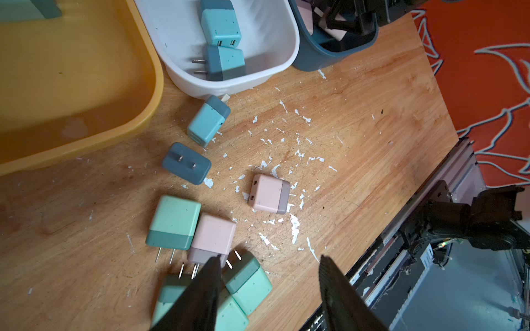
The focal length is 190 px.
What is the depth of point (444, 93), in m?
0.544
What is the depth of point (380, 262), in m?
0.338
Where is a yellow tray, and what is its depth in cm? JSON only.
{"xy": [81, 77], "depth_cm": 18.5}
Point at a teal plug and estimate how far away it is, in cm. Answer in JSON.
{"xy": [210, 117], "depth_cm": 19.6}
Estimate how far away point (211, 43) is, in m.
0.230
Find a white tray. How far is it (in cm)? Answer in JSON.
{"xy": [269, 44], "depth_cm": 26.6}
